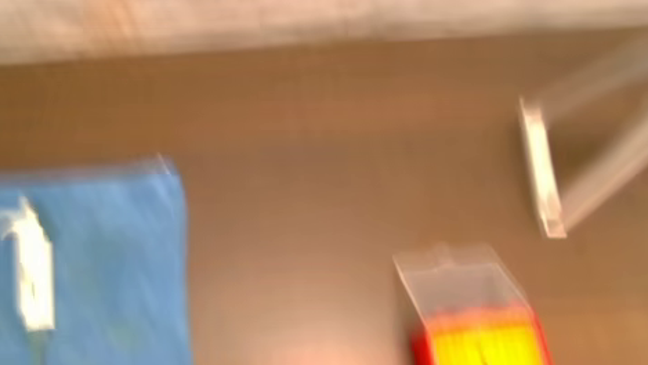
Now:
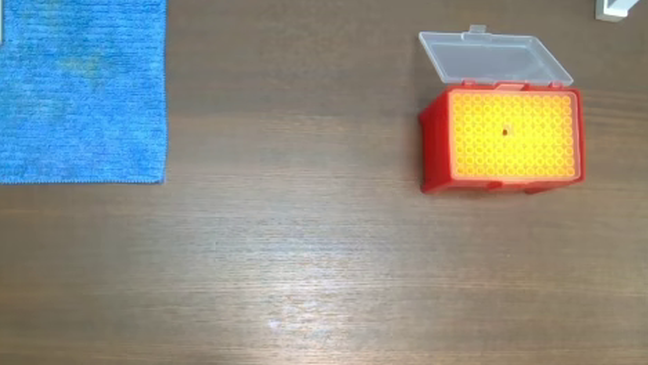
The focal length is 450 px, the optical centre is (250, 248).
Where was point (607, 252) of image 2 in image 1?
out of view
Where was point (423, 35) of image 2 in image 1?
[400, 267]
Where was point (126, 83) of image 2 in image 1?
[158, 348]
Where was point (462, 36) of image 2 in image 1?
[434, 271]
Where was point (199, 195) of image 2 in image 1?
out of view
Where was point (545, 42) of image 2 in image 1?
[500, 259]
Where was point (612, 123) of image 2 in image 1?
[573, 321]
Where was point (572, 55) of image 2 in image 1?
[526, 267]
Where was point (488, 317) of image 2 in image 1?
out of view
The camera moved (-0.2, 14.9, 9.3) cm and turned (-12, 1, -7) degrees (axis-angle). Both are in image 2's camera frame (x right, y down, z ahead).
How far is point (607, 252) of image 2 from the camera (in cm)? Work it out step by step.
Same point in image 1: out of view, so can't triangulate
Depth by eye: about 44.7 cm
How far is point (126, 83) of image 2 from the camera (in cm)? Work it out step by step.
Same point in image 1: (158, 348)
Lens distortion: small
Without the rotation = (158, 348) rotated by (12, -1, 7) degrees = (146, 240)
Parallax in y = 240 - 83 = 157 px
Pixels from centre = 240 - 248 = -8 px
Depth = (focal length * move down - pixels from centre * move ahead) / parallax = (450 * 14.9 - (-8) * 9.3) / 157 = (6705 - (-74.4)) / 157 = 6779.4 / 157 = 43.2 cm
